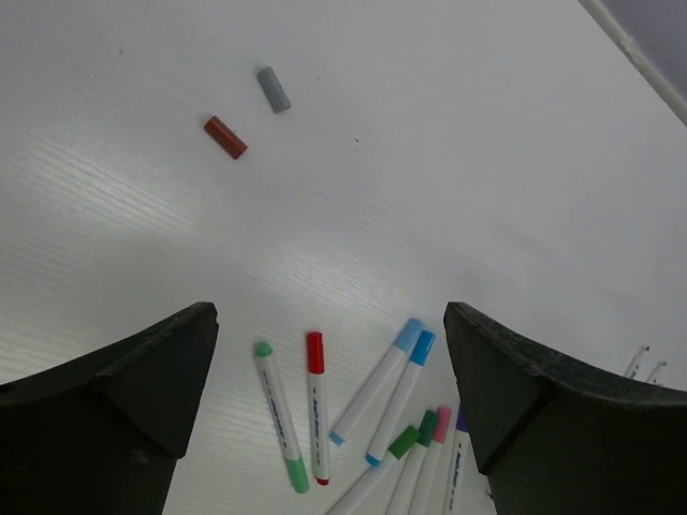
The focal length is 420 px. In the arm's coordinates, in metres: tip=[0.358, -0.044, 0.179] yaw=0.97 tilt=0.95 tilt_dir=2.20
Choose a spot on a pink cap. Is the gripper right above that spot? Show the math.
Pink cap: pixel (444, 412)
Going straight down, the gripper lands at: (240, 284)
Error right in the image ~ 0.184 m
Error up in the image ~ -0.123 m
Image right, in the arm's axes = (cos(yaw), sin(yaw)) = (cos(0.97), sin(0.97)) = (0.565, 0.825)
Image up, in the arm's axes = (-sin(yaw), cos(yaw)) = (-0.825, 0.565)
Move = error right * image right + error up * image up = 0.184 * (0.565, 0.825) + (-0.123) * (-0.825, 0.565) = (0.205, 0.082) m
New position = tip + move = (0.358, -0.044) + (0.205, 0.082) = (0.563, 0.038) m
Length of the move = sqrt(0.205**2 + 0.082**2) = 0.221 m
Lined up (within 0.02 m)? 0.221 >= 0.02, so no
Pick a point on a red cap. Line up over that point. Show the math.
Red cap: pixel (316, 348)
Going straight down, the gripper lands at: (240, 284)
Error right in the image ~ 0.056 m
Error up in the image ~ -0.050 m
Image right, in the arm's axes = (cos(yaw), sin(yaw)) = (cos(0.97), sin(0.97)) = (0.565, 0.825)
Image up, in the arm's axes = (-sin(yaw), cos(yaw)) = (-0.825, 0.565)
Move = error right * image right + error up * image up = 0.056 * (0.565, 0.825) + (-0.050) * (-0.825, 0.565) = (0.073, 0.018) m
New position = tip + move = (0.358, -0.044) + (0.073, 0.018) = (0.431, -0.026) m
Length of the move = sqrt(0.073**2 + 0.018**2) = 0.075 m
Already lined up (within 0.02 m)? 0.075 >= 0.02, so no
